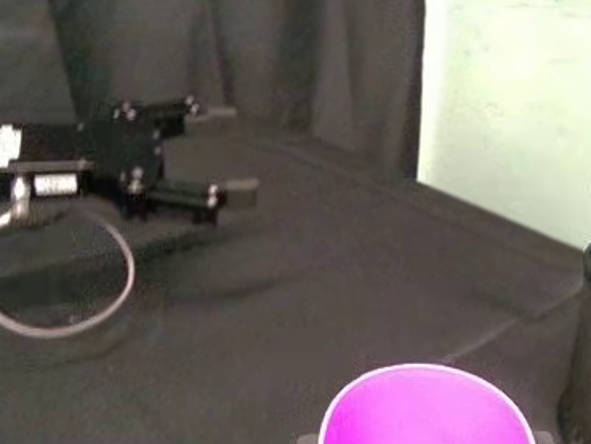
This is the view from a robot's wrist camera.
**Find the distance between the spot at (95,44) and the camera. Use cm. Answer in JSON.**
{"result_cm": 80.0}

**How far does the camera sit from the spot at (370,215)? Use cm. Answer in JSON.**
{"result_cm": 57.2}

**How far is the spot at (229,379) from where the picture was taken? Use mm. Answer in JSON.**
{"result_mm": 370}

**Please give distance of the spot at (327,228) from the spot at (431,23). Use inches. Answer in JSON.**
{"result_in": 21.1}

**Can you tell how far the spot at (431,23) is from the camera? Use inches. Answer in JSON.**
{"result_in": 37.5}

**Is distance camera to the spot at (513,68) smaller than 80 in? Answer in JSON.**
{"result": true}

